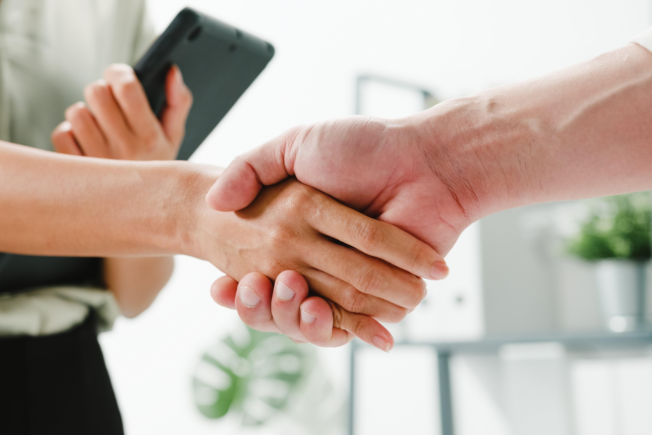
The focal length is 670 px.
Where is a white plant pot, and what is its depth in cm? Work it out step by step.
Position in the image: (621, 293)
Edge pixels: (617, 259), (625, 331)
Apparent span = sqrt((625 - 617)**2 + (331 - 259)**2) = 72 px
Physical span ~ 11.5 cm
Distance from the camera = focal length * physical span / apparent span = 670 * 11.5 / 72 = 107.0 cm
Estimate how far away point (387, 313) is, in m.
0.555
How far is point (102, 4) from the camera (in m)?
0.734
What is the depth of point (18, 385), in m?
0.555
